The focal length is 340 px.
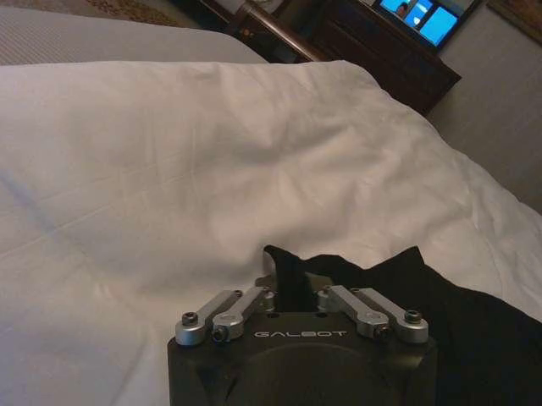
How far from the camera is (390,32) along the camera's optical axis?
2499mm

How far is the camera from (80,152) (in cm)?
16.2

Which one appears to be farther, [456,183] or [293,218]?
[456,183]

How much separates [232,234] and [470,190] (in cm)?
69.5

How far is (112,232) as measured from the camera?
15.8 cm

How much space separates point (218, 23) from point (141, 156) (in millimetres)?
3445

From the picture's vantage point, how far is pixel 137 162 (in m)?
0.187

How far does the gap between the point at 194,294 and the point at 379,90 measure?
1.240 meters

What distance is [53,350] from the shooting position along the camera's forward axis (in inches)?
4.69

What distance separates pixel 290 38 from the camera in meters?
1.406

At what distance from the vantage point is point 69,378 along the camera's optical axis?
119mm

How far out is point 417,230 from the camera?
0.421m

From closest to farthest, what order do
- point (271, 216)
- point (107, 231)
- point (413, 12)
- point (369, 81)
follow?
point (107, 231), point (271, 216), point (369, 81), point (413, 12)

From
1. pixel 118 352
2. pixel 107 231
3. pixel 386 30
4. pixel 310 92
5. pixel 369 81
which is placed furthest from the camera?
pixel 386 30

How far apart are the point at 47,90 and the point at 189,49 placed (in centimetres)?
93.1

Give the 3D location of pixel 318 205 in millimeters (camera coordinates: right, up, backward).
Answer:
(44, 2, -326)

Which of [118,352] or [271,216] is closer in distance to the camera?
[118,352]

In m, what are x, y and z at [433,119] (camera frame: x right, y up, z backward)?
(1.478, 0.814, -3.079)

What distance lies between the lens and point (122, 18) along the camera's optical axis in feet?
6.763

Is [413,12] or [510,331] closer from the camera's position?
[510,331]

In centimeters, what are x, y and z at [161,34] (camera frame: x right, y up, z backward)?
(-32.5, 50.4, -96.4)

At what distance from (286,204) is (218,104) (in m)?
0.114

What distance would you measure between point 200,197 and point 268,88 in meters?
0.249
